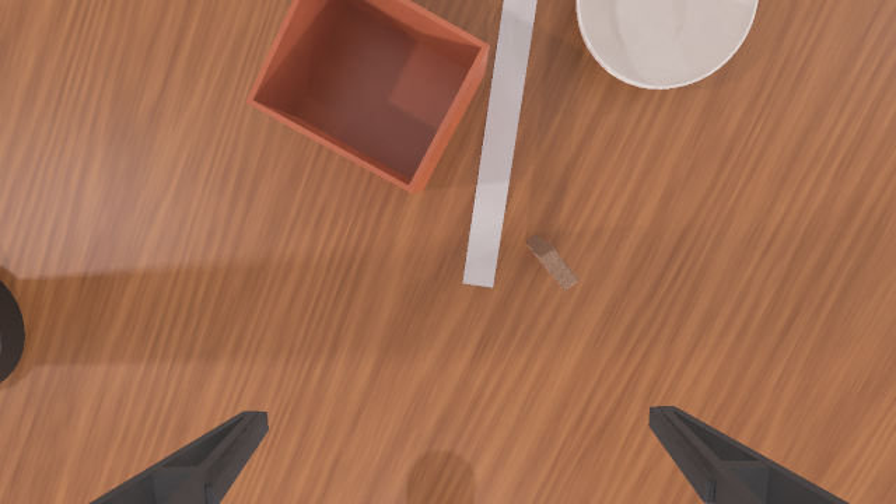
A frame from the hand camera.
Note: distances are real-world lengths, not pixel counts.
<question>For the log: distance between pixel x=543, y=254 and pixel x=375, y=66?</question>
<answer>~148 mm</answer>
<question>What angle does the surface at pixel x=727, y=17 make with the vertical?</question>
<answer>~40 degrees</answer>
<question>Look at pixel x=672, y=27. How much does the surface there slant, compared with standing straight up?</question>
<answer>~90 degrees</answer>
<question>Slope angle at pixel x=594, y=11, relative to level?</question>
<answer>~39 degrees</answer>
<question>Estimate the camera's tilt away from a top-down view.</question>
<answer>~8 degrees</answer>
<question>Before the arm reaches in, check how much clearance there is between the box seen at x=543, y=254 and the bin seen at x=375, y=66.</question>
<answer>~69 mm</answer>
